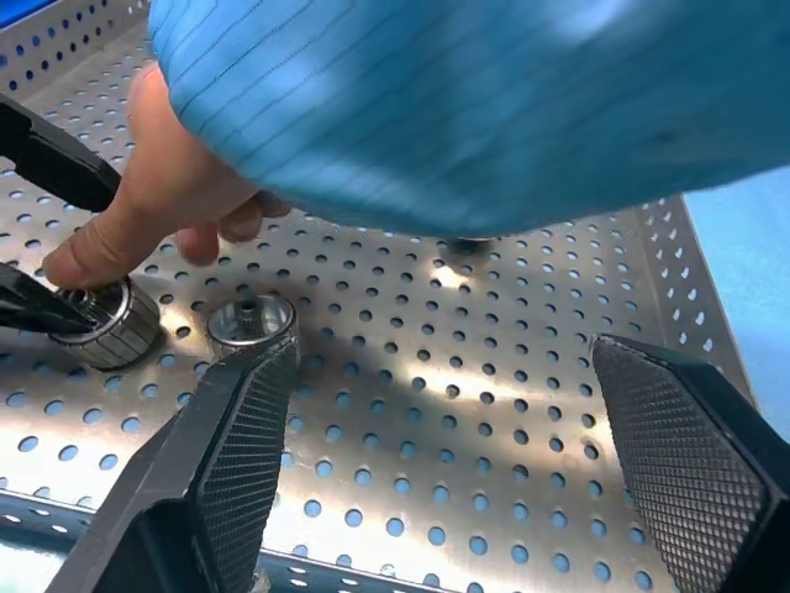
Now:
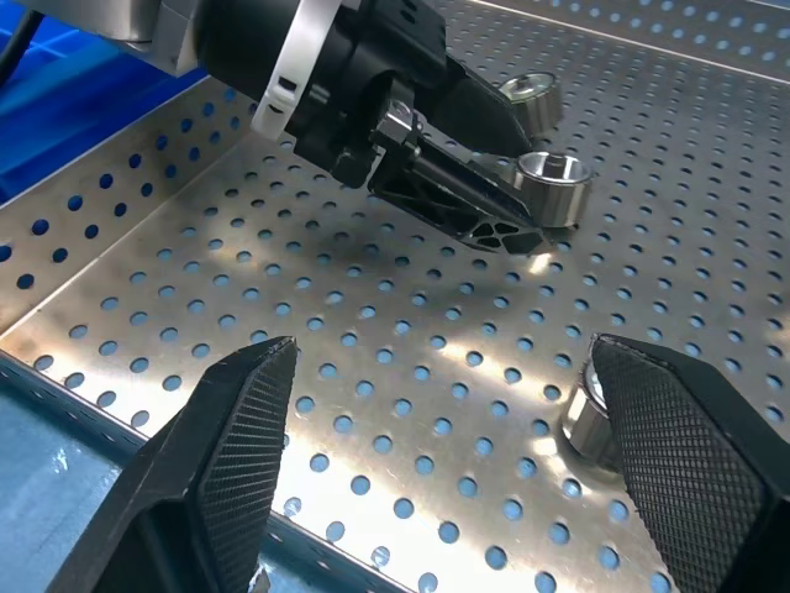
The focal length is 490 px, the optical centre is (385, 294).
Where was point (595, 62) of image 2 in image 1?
hidden
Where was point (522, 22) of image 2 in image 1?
hidden
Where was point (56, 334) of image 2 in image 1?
out of view
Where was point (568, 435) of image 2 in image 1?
hidden
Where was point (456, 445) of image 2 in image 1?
[125, 398]
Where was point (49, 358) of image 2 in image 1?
out of view
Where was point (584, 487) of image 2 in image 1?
hidden
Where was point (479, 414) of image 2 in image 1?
[150, 370]
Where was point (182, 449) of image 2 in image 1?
on the gripper
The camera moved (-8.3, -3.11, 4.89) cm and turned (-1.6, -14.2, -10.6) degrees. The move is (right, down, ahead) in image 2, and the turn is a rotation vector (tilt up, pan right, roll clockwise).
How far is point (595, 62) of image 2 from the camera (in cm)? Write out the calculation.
Match in image 1: hidden, so can't triangulate
Estimated depth: about 34.4 cm
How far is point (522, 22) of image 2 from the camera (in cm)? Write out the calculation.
Match in image 1: hidden, so can't triangulate
Estimated depth: about 37.8 cm
